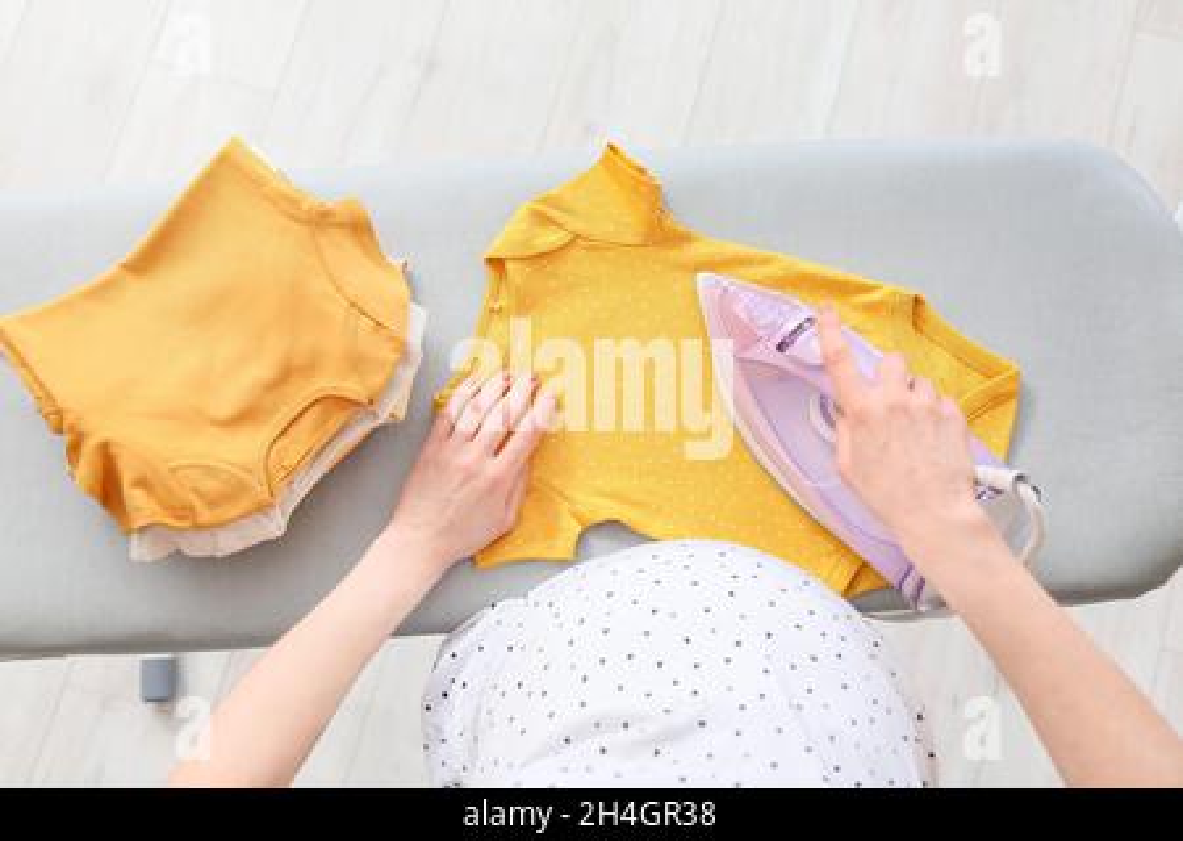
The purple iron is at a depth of 110.5 cm.
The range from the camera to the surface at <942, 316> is 112.8 cm.
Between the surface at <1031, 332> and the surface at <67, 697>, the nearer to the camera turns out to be the surface at <1031, 332>.
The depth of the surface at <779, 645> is 98.5 cm.
